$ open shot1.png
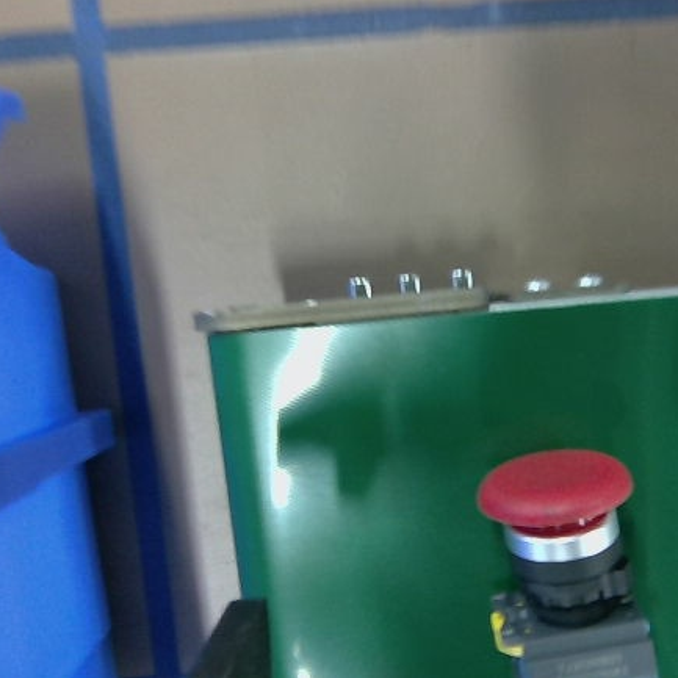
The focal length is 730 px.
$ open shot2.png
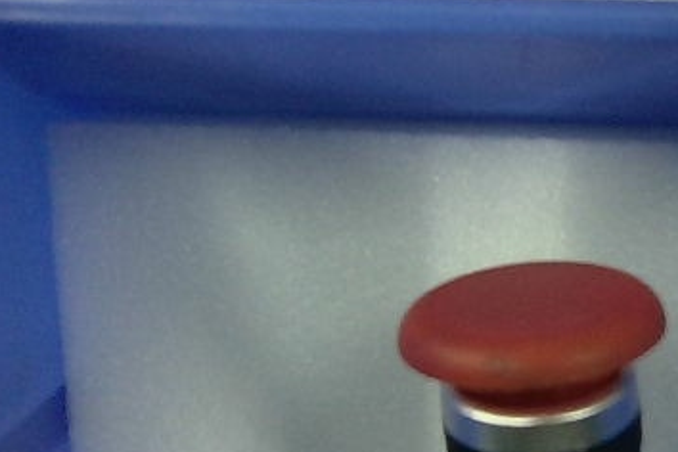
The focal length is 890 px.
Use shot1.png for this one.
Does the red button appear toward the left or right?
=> right
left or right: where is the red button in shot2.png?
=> right
